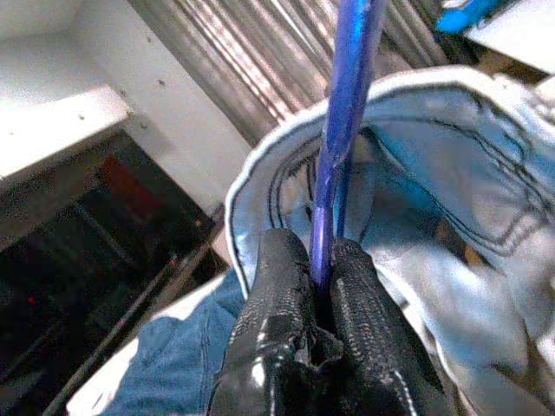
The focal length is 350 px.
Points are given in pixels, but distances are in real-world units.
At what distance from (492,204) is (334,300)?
0.319ft

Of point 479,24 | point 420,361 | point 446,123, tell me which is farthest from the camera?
point 479,24

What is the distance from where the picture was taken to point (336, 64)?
0.07 metres

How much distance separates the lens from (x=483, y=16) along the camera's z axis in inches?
41.15

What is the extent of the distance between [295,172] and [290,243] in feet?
0.26

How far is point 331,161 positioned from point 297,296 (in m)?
0.03

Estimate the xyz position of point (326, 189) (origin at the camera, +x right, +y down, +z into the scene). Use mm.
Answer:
(12, -4, 81)

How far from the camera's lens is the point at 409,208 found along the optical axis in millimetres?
179

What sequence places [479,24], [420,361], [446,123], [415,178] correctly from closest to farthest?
[420,361] → [446,123] → [415,178] → [479,24]

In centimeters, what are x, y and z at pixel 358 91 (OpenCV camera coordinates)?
(1.6, -2.3, 6.8)

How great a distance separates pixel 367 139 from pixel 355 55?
0.10 meters

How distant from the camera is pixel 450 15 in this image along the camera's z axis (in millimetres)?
1099

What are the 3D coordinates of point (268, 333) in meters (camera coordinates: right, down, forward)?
(-0.001, 0.021, 0.058)

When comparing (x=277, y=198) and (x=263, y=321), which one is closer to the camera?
(x=263, y=321)

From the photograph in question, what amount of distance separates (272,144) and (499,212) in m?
0.09

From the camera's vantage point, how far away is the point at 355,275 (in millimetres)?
73

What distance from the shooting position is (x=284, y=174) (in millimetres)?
156

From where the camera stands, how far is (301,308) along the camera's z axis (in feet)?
0.21

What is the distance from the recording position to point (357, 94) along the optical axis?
2.69 inches

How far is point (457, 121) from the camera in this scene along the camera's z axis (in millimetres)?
108

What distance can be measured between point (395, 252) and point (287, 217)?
60 mm

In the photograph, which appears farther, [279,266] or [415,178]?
[415,178]
